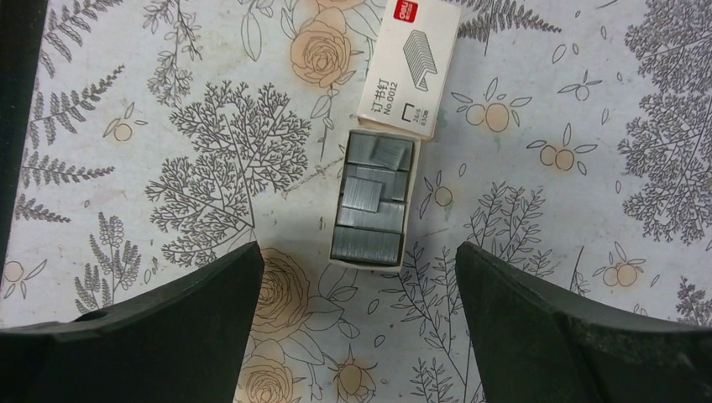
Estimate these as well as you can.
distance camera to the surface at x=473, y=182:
162 millimetres
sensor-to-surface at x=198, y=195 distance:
155 millimetres
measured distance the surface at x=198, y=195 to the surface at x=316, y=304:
69 millimetres
